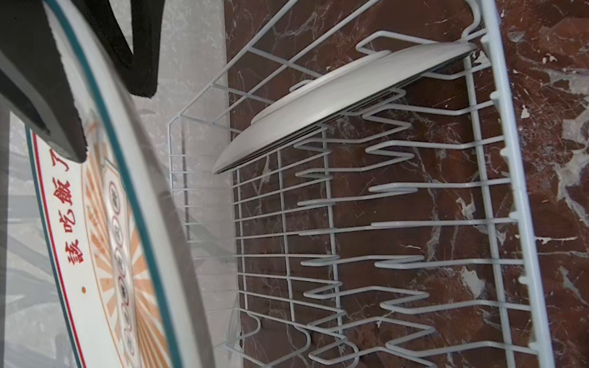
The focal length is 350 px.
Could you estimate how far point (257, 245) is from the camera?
21.40 inches

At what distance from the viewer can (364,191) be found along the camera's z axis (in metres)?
0.387

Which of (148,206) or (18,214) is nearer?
(148,206)

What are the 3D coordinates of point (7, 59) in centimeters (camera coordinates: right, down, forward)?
(-7.0, -2.9, 7.5)

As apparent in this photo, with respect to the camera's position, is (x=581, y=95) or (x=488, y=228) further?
(x=488, y=228)

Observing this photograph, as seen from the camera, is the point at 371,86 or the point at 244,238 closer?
the point at 371,86

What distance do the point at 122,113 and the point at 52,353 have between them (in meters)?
0.541

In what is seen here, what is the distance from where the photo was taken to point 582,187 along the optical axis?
0.858 feet

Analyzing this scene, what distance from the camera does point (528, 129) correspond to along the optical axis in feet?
0.933

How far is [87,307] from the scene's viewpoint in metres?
0.180

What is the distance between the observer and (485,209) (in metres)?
0.301

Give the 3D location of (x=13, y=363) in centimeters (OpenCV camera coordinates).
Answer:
(-38.2, 23.0, 40.6)

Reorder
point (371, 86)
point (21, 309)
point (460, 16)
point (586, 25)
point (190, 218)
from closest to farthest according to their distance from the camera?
1. point (371, 86)
2. point (586, 25)
3. point (460, 16)
4. point (21, 309)
5. point (190, 218)

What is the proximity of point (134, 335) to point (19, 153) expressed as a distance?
46.2cm

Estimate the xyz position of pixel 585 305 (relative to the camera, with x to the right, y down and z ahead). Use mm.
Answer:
(171, 70, 258)

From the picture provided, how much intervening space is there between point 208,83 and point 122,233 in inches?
21.93

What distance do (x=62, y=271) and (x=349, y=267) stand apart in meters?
0.288

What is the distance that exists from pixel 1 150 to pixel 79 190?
40.4 centimetres

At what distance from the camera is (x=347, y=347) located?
0.399 meters

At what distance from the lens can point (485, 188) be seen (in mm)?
301

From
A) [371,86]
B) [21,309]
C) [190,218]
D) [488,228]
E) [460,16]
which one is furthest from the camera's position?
[190,218]

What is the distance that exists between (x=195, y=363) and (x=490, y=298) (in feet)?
0.950

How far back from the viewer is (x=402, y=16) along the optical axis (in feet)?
1.184
